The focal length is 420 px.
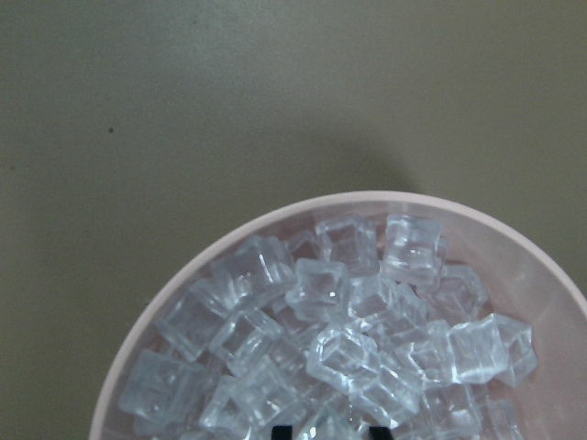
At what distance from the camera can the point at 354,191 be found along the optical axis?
0.247m

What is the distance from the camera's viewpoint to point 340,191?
0.247 metres

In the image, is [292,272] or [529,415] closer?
[292,272]

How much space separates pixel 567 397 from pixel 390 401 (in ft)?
0.255

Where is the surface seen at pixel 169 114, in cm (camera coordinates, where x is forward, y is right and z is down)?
(23.2, -6.9, -5.7)

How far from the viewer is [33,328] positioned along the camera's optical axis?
22.9 cm

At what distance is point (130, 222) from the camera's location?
9.15 inches

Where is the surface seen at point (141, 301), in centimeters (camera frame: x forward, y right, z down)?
(23.5, -8.5, 4.6)

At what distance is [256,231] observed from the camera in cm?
14.6

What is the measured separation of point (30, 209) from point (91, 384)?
0.332 ft

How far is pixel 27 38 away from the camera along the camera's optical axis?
0.222 m

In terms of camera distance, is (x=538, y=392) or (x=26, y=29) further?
(x=26, y=29)

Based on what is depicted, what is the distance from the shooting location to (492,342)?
0.190 metres

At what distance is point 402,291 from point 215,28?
17.1cm

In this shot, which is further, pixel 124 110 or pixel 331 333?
pixel 124 110

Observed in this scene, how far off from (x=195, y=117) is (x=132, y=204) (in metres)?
0.059

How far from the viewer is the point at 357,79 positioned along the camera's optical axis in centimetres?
24.3

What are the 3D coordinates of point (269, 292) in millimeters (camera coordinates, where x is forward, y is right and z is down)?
(164, -10, 29)

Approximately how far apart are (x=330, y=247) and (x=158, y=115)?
12.2 centimetres

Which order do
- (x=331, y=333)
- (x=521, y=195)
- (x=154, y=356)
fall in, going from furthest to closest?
(x=521, y=195), (x=331, y=333), (x=154, y=356)

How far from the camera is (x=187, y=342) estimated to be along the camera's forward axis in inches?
6.11

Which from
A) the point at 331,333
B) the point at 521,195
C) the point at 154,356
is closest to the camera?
the point at 154,356

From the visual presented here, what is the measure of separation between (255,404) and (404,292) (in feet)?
0.267
